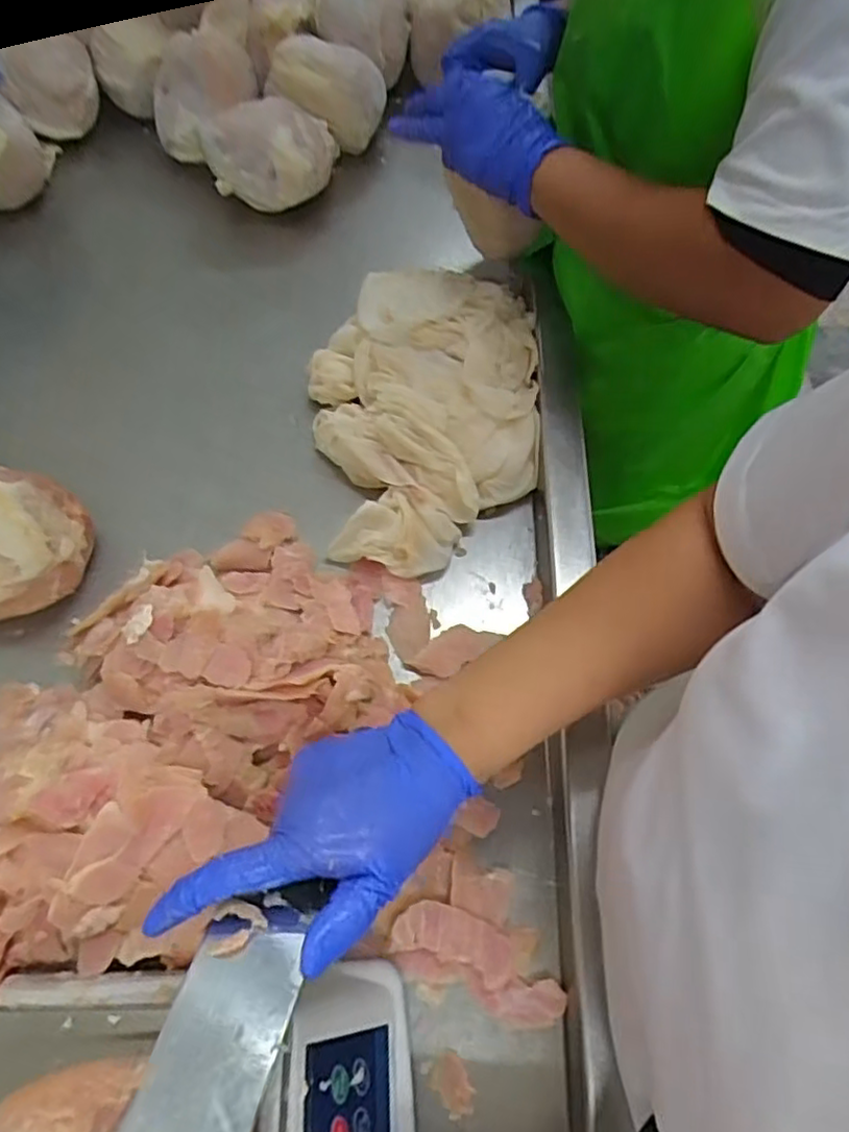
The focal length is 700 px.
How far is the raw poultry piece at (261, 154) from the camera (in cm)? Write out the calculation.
Edges: (203, 152), (339, 152)
True span ≈ 15.9 cm
Span in the image = 339 − 203 = 136 px
Distance = focal length × true span ÷ span in the image = 700 × 15.9 ÷ 136 = 81.8 cm
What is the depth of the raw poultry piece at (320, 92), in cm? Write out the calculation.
Edges: (276, 45), (380, 124)
True span ≈ 16.0 cm
Span in the image = √((380 − 276)² + (124 − 45)²) = 131 px
Distance = focal length × true span ÷ span in the image = 700 × 16.0 ÷ 131 = 85.5 cm
